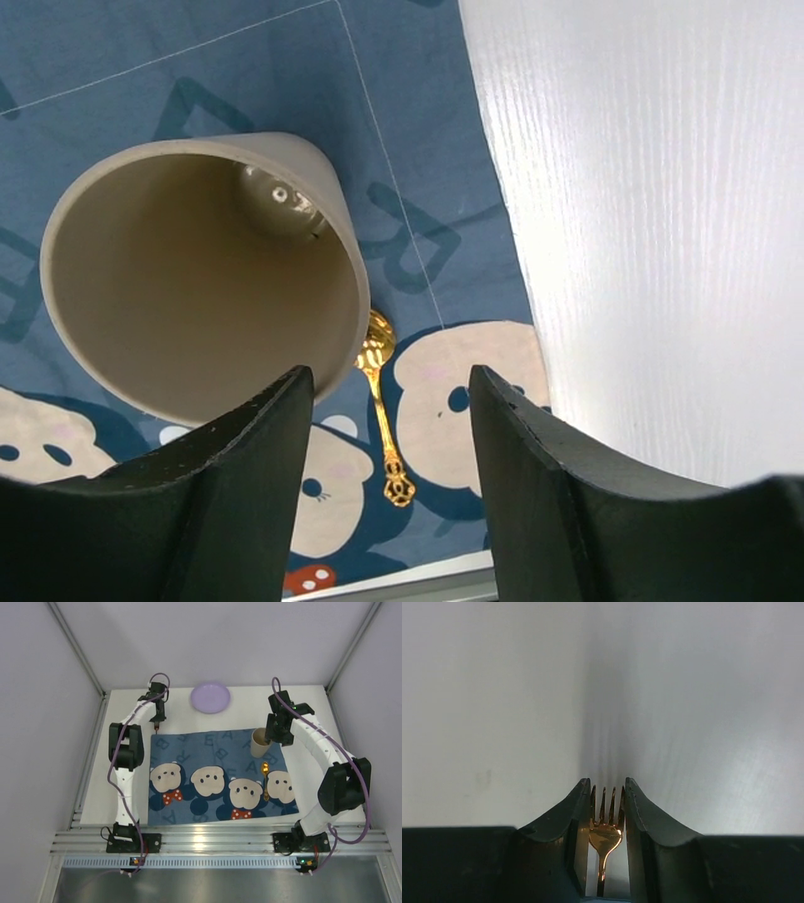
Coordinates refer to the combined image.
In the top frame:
How far forward is the cup @ (x=190, y=276), measured from the fingertips along where the gripper points? Roughly is fine. Answer: About 0.05 m.
Relative to the hand, does the cup @ (x=190, y=276) fall on the left or right? Answer: Left.
